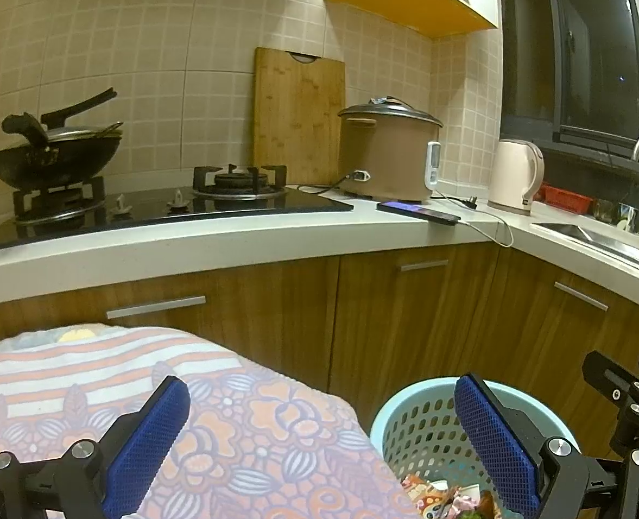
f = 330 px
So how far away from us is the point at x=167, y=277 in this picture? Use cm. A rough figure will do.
41cm
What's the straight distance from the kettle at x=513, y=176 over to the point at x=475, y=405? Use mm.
1054mm
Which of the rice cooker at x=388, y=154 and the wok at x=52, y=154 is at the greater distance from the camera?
The rice cooker
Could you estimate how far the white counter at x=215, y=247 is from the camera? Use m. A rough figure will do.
0.42m
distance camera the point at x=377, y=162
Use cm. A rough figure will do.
75cm
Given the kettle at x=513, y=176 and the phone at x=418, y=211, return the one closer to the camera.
The phone
